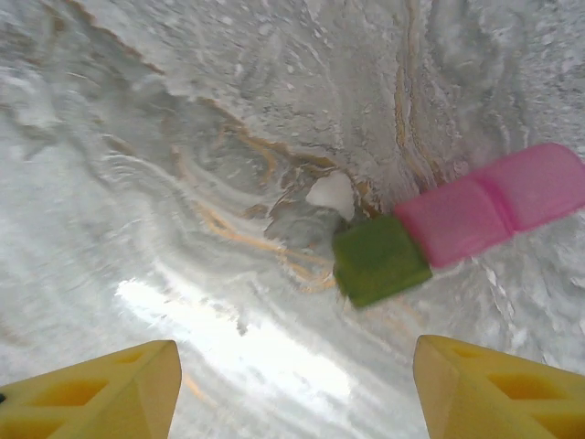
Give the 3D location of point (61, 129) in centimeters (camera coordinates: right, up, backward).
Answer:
(-10.0, 3.9, -15.2)

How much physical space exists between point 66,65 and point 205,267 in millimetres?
103

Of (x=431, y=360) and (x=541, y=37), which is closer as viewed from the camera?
(x=431, y=360)

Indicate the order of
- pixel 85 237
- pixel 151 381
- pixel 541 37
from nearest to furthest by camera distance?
pixel 151 381 < pixel 541 37 < pixel 85 237

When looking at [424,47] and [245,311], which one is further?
[245,311]

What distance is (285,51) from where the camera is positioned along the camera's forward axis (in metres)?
0.143

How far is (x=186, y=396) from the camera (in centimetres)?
17.0

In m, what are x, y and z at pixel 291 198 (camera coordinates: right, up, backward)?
(-0.001, 0.009, -0.153)

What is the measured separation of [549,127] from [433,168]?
0.160ft

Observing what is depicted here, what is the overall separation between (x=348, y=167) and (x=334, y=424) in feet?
0.396

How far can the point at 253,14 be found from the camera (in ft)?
0.465

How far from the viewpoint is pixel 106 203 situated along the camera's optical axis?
15.7 centimetres

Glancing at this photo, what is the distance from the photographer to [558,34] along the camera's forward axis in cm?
13.8

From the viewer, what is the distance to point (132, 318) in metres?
0.165

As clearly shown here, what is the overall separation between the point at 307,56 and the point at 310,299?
0.103 m

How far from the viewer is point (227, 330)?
6.43 inches

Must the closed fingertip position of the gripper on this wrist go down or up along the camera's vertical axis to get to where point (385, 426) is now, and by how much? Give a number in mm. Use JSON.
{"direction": "down", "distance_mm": 62}

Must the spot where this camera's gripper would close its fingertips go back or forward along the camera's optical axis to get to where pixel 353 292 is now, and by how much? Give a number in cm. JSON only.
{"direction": "forward", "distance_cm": 3.6}

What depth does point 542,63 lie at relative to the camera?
0.140 metres

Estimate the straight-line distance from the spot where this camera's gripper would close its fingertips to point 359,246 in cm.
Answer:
5.2

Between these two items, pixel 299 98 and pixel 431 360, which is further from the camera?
pixel 299 98

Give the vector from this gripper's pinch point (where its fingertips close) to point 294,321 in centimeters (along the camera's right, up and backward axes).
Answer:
(-0.1, -1.0, -6.8)

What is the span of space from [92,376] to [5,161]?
5.27 inches

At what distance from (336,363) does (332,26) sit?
0.145 meters

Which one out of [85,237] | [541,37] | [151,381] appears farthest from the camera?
[85,237]

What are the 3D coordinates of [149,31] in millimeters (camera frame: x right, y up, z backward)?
(-59, 77, -144)

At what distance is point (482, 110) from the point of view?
0.471 ft
